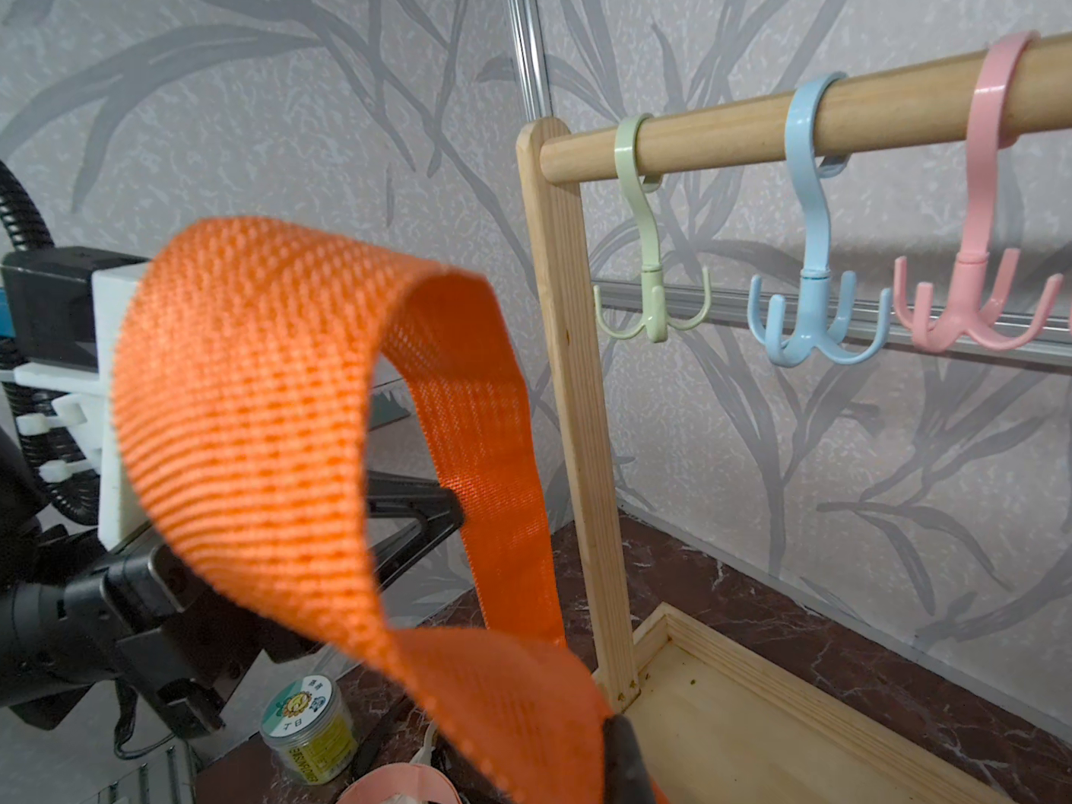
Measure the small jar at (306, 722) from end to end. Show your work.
Real size ≈ 11.1 cm
Edges: (283, 690), (341, 770)
Apparent size = √((341 − 283)² + (770 − 690)²) = 99 px
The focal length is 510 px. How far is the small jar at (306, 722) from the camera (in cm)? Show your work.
Distance from the camera = focal length × real size ÷ apparent size = 510 × 11.1 ÷ 99 = 57.2 cm
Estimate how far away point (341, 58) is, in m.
0.61
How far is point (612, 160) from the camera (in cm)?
32.4
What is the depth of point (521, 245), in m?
0.82
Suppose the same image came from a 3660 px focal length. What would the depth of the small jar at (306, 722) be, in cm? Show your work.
Distance from the camera = focal length × real size ÷ apparent size = 3660 × 11.1 ÷ 99 = 410.4 cm
